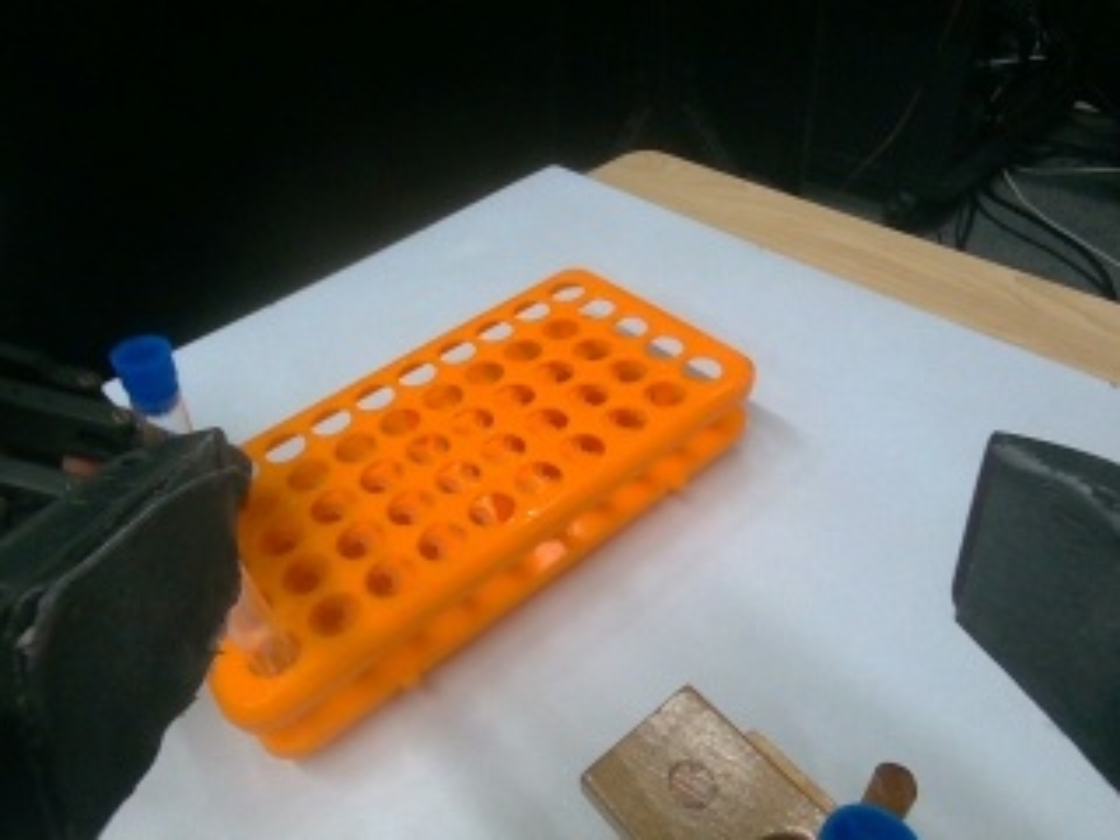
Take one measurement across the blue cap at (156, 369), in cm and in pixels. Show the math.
Physical size ≈ 1.5 cm
Opposite edges: (124, 386), (174, 361)
Size in the image = √((174 - 124)² + (386 - 361)²) = 56 px
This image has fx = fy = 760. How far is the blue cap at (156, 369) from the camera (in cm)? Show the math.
Distance = focal length × physical size / size in the image = 760 × 1.5 / 56 = 20.4 cm
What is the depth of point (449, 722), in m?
0.274
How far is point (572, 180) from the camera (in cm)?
57.9
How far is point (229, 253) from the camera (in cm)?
112.6
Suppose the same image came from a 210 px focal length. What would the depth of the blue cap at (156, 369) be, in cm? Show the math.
Distance = focal length × physical size / size in the image = 210 × 1.5 / 56 = 5.6 cm
